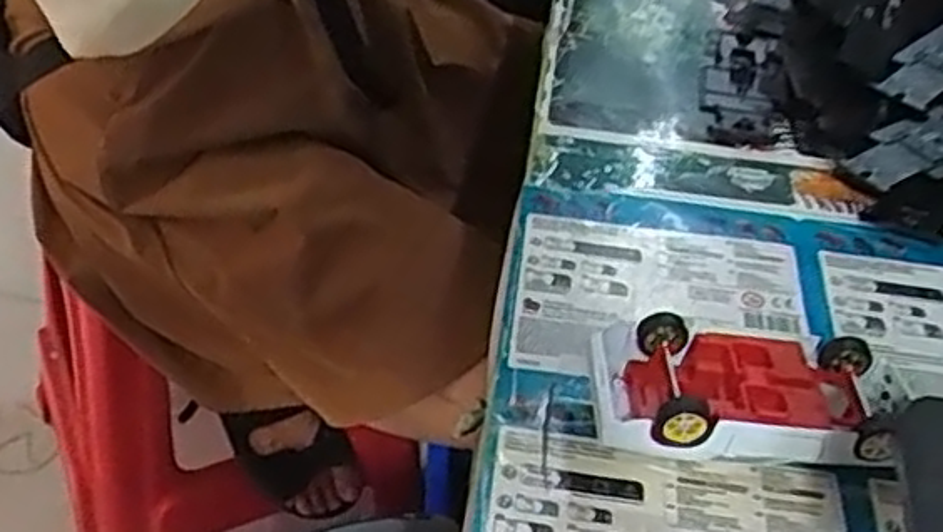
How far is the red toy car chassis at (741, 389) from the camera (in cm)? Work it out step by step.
Edges: (597, 424), (890, 435)
Physical size ≈ 11.9 cm
Apparent size = sqrt((890 - 597)^2 + (435 - 424)^2) = 293 px
Focal length ≈ 1000 px
Distance = focal length * physical size / apparent size = 1000 * 11.9 / 293 = 40.6 cm
